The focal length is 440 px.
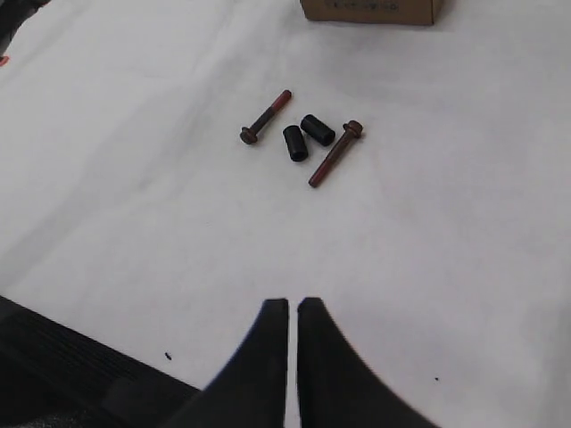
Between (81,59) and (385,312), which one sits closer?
(385,312)

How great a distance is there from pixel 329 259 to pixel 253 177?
0.399 ft

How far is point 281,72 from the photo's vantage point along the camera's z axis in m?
0.501

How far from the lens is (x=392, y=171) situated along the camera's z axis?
399 mm

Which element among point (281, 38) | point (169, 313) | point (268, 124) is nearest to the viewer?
point (169, 313)

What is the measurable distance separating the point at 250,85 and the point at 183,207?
16.3 centimetres

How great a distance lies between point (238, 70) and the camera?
0.524m

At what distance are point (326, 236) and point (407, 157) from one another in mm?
105

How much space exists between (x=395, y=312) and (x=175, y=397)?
191 millimetres

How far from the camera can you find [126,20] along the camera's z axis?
646 mm

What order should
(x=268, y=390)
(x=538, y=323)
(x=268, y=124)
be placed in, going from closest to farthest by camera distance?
1. (x=268, y=390)
2. (x=538, y=323)
3. (x=268, y=124)

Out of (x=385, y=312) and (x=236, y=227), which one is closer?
(x=385, y=312)

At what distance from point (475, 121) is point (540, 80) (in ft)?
0.224

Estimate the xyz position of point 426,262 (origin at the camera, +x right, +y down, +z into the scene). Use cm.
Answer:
(11.0, 5.4, 35.1)

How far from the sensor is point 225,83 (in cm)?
52.0

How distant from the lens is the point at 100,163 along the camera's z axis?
0.522m

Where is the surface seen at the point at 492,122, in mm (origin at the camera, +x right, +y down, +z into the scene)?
(180, -65, 391)

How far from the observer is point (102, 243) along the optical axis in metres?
0.463

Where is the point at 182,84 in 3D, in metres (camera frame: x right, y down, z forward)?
(-0.132, -0.137, 0.543)

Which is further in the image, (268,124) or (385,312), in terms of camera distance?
(268,124)

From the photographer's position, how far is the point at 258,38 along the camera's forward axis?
54.0cm

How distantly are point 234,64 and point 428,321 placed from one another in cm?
36.6

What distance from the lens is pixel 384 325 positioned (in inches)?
13.33
